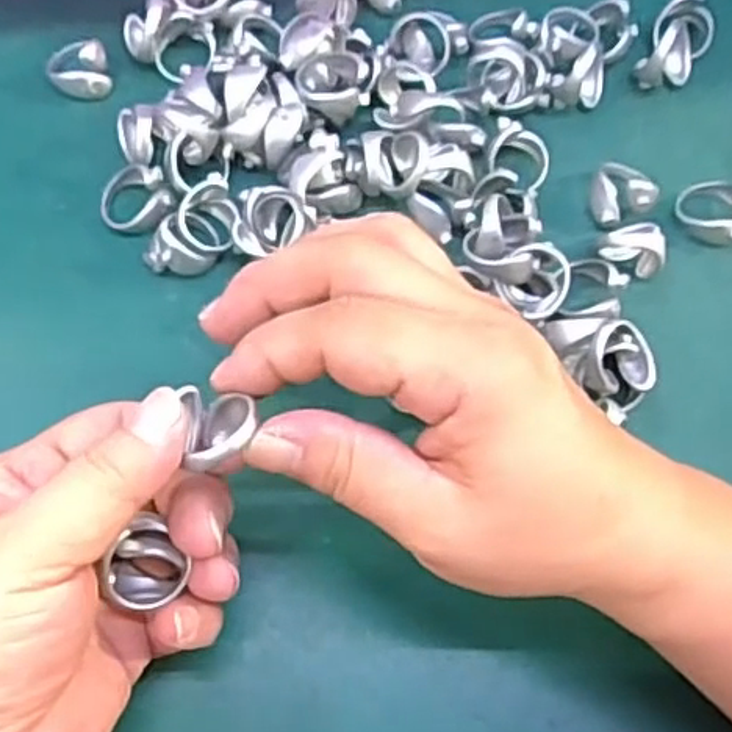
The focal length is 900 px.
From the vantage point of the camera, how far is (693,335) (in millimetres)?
343

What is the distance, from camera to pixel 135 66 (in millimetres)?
364

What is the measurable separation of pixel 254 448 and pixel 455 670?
118mm

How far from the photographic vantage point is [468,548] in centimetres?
22.1

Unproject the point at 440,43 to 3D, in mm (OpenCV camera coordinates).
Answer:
(29, -127, 366)

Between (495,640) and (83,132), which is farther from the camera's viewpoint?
(83,132)

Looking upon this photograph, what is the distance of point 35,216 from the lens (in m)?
0.337

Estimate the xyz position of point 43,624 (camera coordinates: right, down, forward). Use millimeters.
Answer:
(-73, 59, 196)

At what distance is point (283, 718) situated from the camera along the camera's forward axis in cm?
28.0

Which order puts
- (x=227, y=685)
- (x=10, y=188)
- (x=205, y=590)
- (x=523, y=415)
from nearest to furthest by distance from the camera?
(x=523, y=415)
(x=205, y=590)
(x=227, y=685)
(x=10, y=188)

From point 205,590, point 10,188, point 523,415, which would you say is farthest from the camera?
point 10,188

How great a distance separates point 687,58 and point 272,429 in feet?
0.846

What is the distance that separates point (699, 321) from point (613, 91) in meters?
0.103

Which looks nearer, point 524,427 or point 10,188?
point 524,427

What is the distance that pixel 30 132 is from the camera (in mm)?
350

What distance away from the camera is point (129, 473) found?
212mm

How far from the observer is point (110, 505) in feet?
0.685

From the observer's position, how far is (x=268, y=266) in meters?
0.238

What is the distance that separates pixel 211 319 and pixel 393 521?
2.90 inches

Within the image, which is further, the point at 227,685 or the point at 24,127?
the point at 24,127

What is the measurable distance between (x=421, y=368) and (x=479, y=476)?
0.030 metres

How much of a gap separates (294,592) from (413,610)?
4.0 centimetres

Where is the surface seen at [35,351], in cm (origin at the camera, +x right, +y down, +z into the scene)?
(-11.9, -0.5, 31.6)
